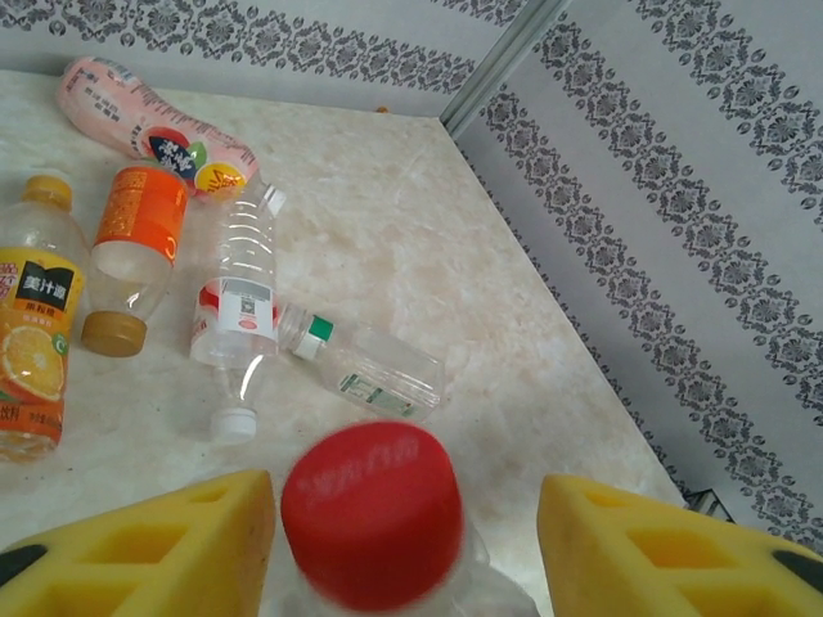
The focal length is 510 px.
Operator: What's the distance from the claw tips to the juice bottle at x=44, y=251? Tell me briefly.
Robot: Close to 13 inches.
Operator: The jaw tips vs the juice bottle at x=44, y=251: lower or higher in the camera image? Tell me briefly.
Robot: The jaw tips are lower in the camera image.
